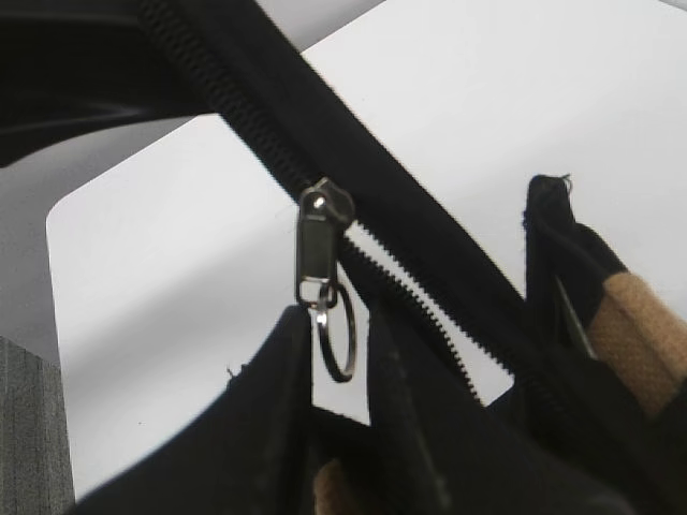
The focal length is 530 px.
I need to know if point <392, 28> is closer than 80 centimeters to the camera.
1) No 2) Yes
2
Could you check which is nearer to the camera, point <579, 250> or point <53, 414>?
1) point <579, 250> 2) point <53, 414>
1
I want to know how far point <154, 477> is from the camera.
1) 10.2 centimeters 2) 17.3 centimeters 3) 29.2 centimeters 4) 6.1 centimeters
4
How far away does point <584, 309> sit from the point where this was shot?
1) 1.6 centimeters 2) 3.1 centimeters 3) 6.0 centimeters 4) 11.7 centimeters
4
